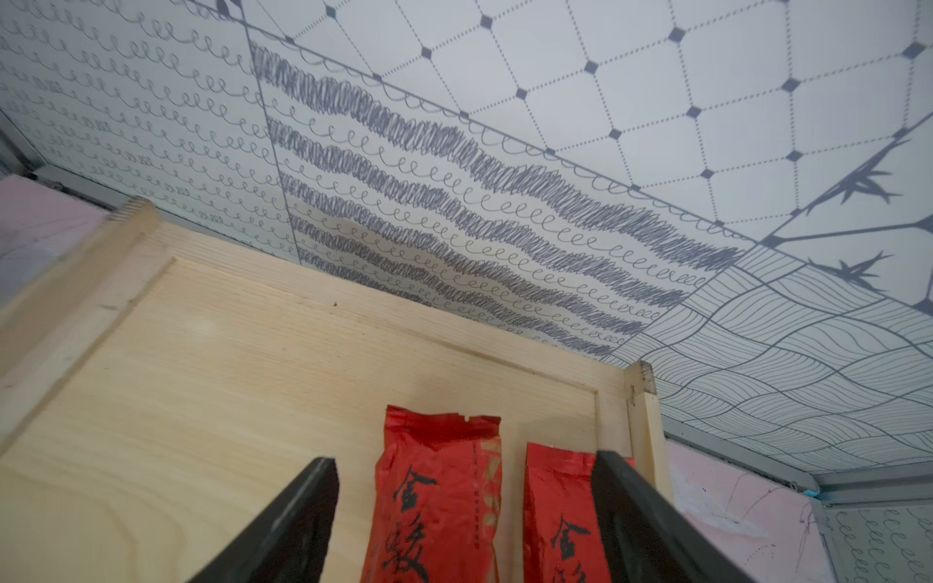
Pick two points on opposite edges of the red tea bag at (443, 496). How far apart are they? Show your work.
Physical size ≈ 5.0 cm
Edge pixels: (377, 494), (500, 498)
Size in the image = sqrt((500 - 377)^2 + (498 - 494)^2) = 123 px
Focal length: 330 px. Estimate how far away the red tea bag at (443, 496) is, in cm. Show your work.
Depth = focal length * physical size / size in the image = 330 * 5.0 / 123 = 13.4 cm
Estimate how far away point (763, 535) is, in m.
0.394
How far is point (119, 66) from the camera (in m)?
0.296
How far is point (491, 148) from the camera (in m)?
0.251
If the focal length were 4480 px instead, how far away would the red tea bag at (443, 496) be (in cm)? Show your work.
Depth = focal length * physical size / size in the image = 4480 * 5.0 / 123 = 182.1 cm
